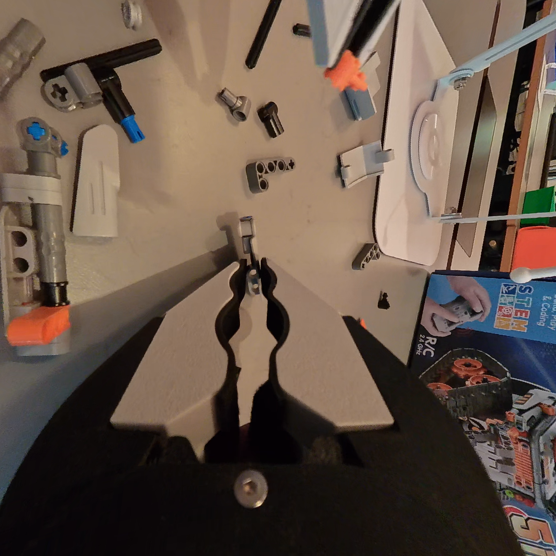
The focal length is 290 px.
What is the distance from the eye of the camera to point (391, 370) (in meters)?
0.08

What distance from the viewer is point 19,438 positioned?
0.290 feet

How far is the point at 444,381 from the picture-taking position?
31.1cm

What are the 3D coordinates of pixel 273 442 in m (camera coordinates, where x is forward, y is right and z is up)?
(0.171, -0.003, -0.101)

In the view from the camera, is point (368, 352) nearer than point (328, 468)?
No

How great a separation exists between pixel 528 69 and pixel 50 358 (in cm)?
253.7

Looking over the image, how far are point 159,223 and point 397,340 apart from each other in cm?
27.6

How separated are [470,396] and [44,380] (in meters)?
0.35

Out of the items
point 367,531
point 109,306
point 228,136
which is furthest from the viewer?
point 228,136

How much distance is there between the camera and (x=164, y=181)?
0.12 metres

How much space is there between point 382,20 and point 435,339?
319mm

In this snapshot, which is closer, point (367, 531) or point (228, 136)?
point (367, 531)

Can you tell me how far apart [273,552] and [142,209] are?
0.12m

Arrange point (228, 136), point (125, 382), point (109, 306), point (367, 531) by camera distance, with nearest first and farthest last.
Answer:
point (367, 531)
point (125, 382)
point (109, 306)
point (228, 136)

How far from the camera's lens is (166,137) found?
12.1 centimetres

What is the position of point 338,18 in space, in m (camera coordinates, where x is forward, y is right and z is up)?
(0.075, 0.014, 0.063)

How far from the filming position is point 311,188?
0.635ft

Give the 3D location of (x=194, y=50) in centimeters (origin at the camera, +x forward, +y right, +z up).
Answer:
(12.8, -3.8, 9.9)

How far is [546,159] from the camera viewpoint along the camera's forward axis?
6.646ft

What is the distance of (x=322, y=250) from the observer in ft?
0.68

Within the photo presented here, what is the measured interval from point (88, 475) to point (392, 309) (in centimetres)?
29.0

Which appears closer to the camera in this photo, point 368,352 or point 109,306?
point 368,352

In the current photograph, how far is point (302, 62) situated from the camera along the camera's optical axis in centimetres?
17.8
